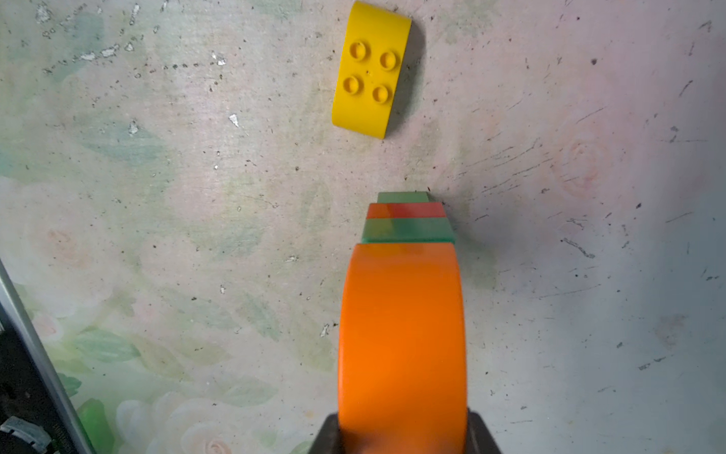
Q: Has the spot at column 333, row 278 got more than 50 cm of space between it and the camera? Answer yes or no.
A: no
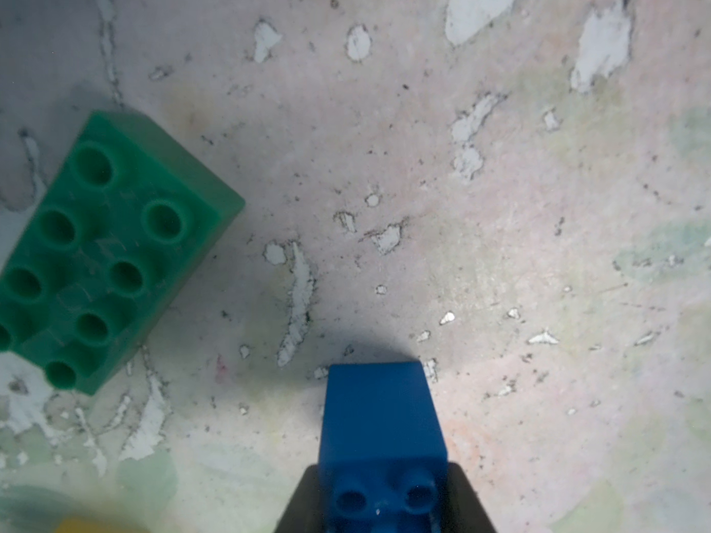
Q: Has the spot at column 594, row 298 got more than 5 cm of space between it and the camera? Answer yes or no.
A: yes
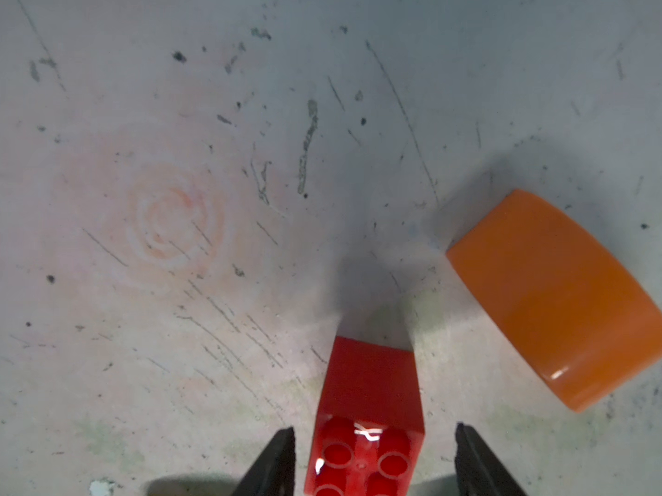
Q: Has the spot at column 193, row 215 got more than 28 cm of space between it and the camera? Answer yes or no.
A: no
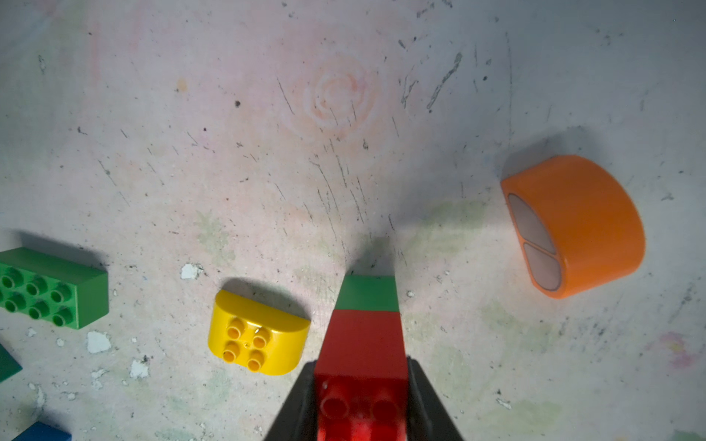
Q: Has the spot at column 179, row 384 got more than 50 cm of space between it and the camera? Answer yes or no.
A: no
